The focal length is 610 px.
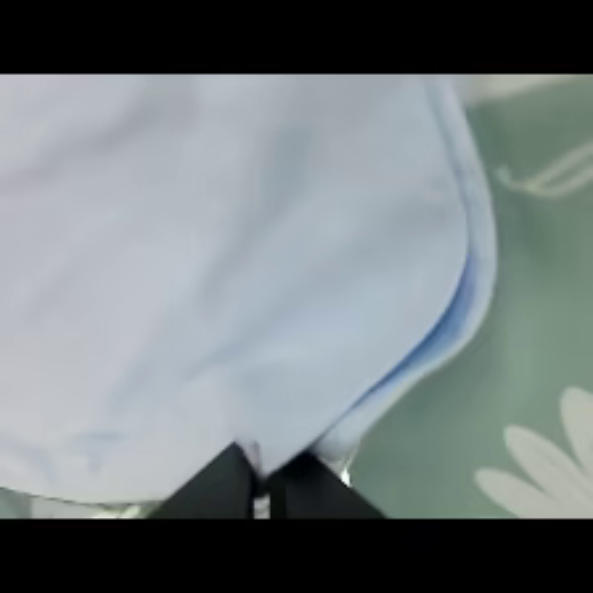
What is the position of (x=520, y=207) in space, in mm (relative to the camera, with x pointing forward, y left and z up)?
(173, -75, 35)

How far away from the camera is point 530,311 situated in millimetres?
180

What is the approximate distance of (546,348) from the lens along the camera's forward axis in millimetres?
182

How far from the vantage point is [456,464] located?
0.705 feet

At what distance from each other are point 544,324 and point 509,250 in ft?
0.08

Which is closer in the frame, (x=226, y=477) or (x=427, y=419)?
(x=226, y=477)

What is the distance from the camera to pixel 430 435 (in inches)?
8.52

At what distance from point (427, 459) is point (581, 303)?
0.08m

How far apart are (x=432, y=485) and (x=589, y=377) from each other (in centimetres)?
7.1

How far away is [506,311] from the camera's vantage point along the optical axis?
18.5 cm

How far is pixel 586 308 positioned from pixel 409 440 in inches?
3.09

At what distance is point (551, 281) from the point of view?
17.4 cm

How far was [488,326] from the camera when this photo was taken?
0.19 metres

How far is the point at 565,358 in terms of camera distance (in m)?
0.18

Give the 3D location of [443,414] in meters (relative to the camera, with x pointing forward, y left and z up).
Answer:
(0.210, -0.064, -0.029)

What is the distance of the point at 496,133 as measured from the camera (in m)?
0.17

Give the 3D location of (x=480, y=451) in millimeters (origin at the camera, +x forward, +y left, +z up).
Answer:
(208, -76, -42)

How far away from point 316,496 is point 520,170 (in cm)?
10.5
